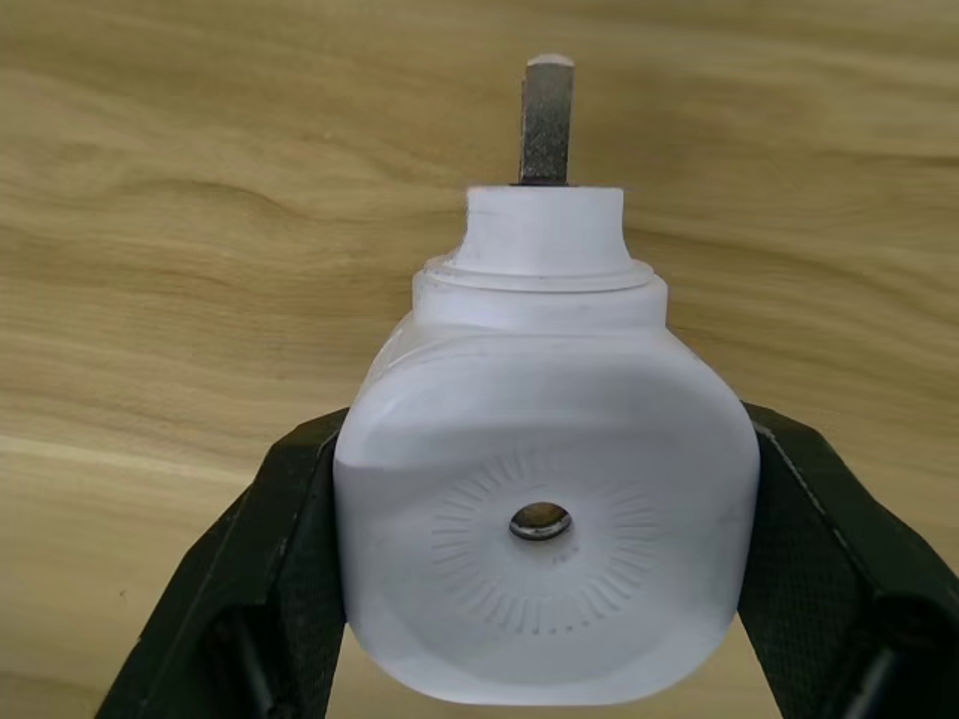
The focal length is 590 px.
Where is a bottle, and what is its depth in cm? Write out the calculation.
Location: (547, 468)
Edges: (337, 443), (755, 443)
Span in pixels = 755 - 337 = 418 px
Physical span ≈ 5.4 cm
Depth = focal length * physical span / span in pixels = 590 * 5.4 / 418 = 7.6 cm
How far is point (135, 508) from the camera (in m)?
0.163
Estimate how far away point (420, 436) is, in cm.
7.1
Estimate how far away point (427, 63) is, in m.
0.137
